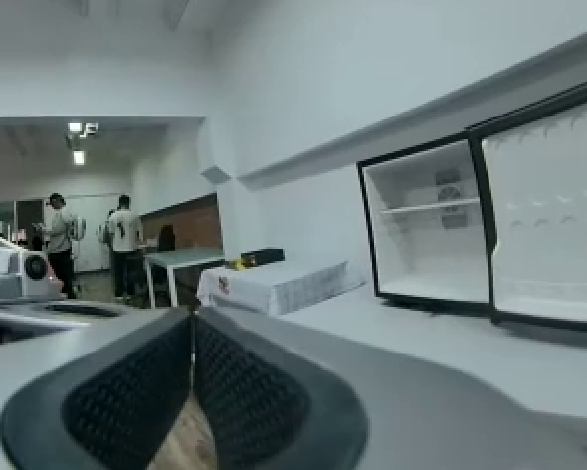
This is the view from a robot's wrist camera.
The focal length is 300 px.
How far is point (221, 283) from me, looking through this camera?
It's about 1917 mm away.
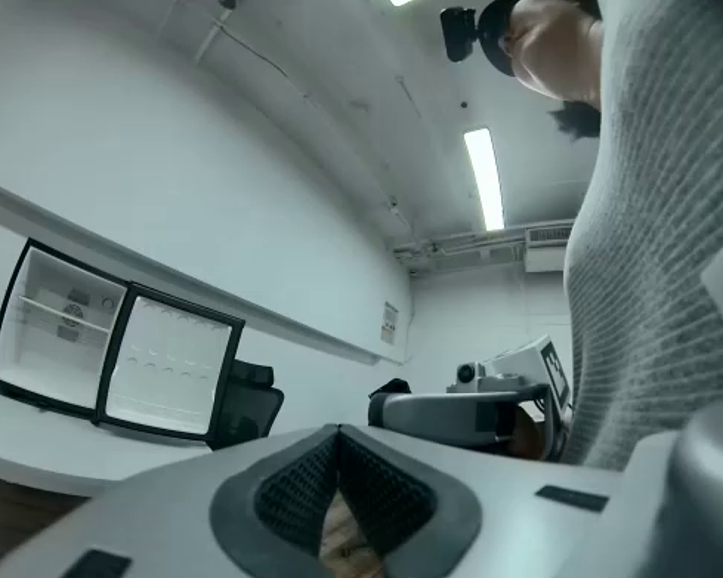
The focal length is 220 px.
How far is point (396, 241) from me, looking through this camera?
It's about 3308 mm away.
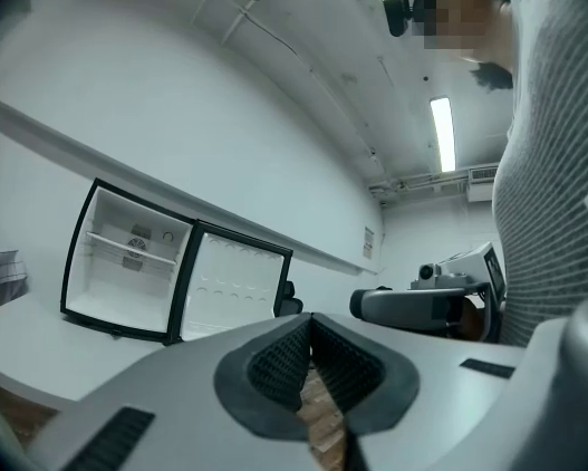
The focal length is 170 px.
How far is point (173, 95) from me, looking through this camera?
It's about 932 mm away.
